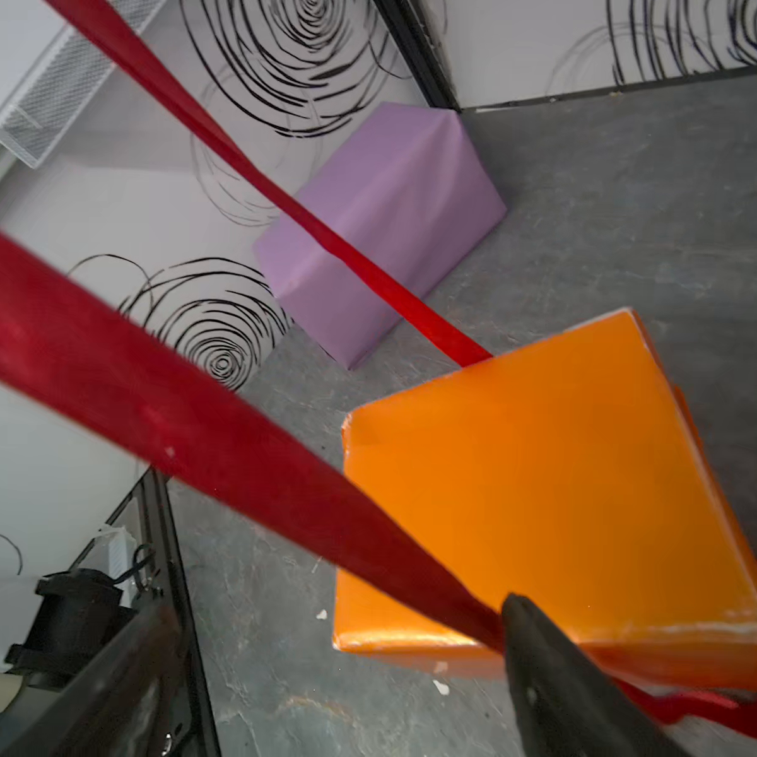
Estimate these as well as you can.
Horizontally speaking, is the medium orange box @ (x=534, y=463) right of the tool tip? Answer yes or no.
Yes.
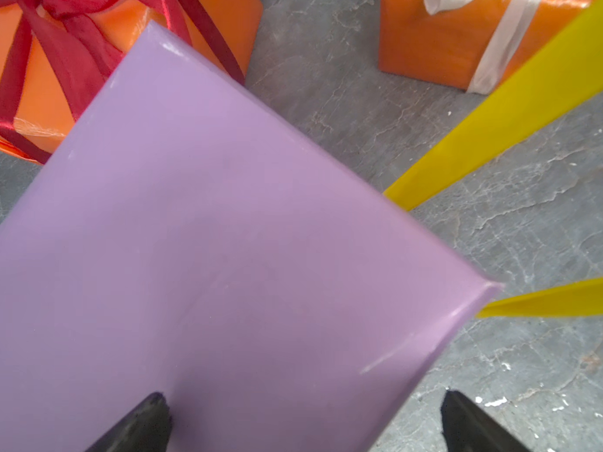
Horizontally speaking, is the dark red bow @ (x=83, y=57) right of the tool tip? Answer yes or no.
No.
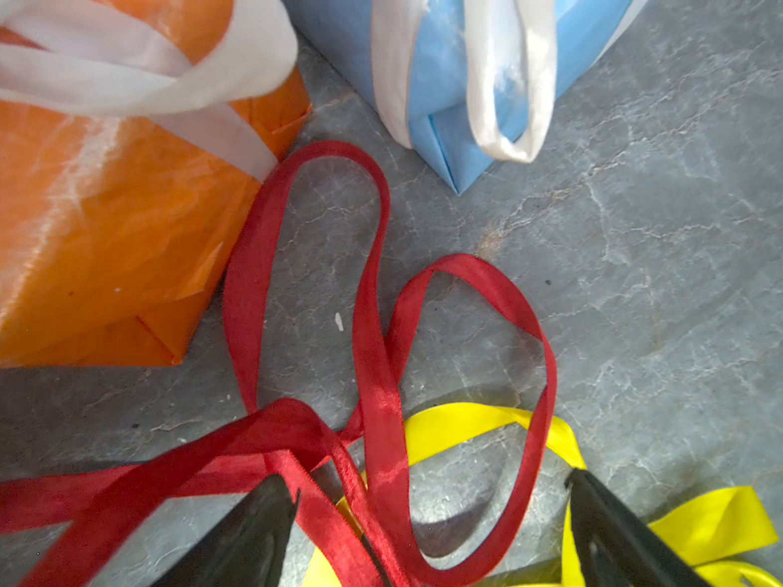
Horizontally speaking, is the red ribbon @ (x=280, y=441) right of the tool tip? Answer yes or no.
No.
